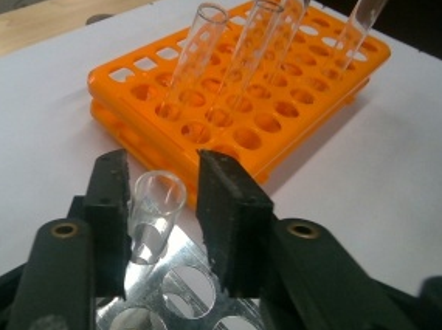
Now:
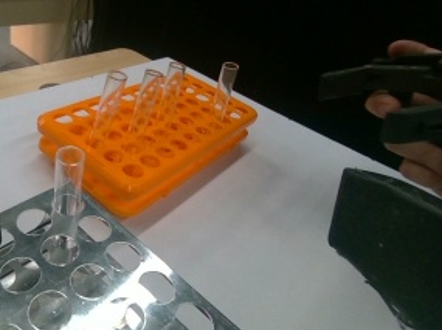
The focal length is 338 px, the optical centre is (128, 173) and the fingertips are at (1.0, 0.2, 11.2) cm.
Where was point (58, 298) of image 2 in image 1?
out of view
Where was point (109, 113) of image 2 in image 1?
[188, 66]
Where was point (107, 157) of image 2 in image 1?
[185, 133]
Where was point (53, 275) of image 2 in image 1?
out of view
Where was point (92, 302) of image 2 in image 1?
out of view
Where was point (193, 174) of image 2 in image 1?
[296, 145]
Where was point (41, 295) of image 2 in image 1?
out of view
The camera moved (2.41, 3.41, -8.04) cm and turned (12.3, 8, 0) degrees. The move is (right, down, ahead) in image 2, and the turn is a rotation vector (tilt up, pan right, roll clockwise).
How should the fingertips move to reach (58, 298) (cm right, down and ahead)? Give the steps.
In image 1: out of view, so can't triangulate
Depth ≈ 15.2 cm
Right of the camera = (x - centre x) * depth / focal length = (58 - 128) * 15.2 / 338 = -3.1 cm
Down from the camera = (y - centre y) * depth / focal length = (298 - 173) * 15.2 / 338 = 5.6 cm
Offset = (right, down, depth) - fingertips = (-3.1, 5.6, 15.2) - (1.0, 0.2, 11.2) = (-4.1, 5.4, 4.0) cm
Would closing now pinch that exact spot? no
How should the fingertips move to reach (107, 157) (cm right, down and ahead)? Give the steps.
In image 1: (185, 133)
Lens distortion: small
Without the rotation = (185, 133) rotated by (-12.3, -8, 0) degrees = (137, 206)
Disparity in y = 206 - 157 = 49 px
Pixels from centre = 206 - 173 = 33 px
Depth = (focal length * move down - pixels from centre * move ahead) / disparity = (338 * 3.41 - 33 * (-8.04)) / 49 = (1152.58 - (-265.32)) / 49 = 1417.9 / 49 = 28.9 cm
Right of the camera = (x - centre x) * depth / focal length = (107 - 128) * 28.9 / 338 = -1.8 cm
Down from the camera = (y - centre y) * depth / focal length = (157 - 173) * 28.9 / 338 = -1.4 cm
Offset = (right, down, depth) - fingertips = (-1.8, -1.4, 28.9) - (1.0, 0.2, 11.2) = (-2.8, -1.6, 17.7) cm
Would closing now pinch that exact spot? no
